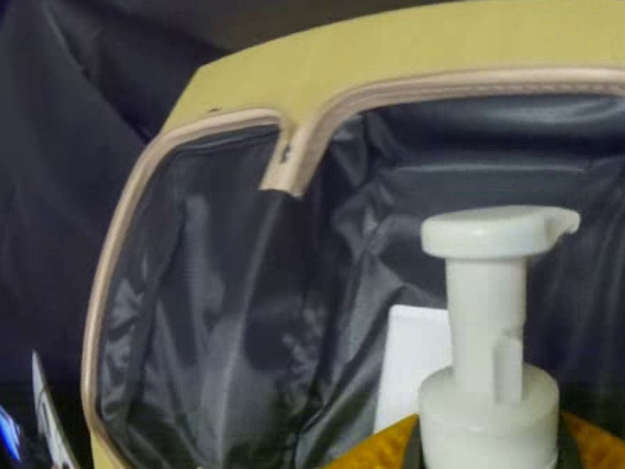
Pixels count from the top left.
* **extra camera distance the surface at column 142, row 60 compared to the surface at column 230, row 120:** 4.1 inches.
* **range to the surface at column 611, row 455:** 3.4 inches.
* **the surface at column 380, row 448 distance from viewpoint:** 4.6 inches.
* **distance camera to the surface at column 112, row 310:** 14.7 inches.
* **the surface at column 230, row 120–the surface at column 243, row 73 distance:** 4.7 inches.
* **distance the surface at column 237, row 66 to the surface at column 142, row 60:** 5.1 inches.
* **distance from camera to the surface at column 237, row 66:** 19.4 inches.
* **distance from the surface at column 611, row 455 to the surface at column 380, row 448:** 2.5 inches.
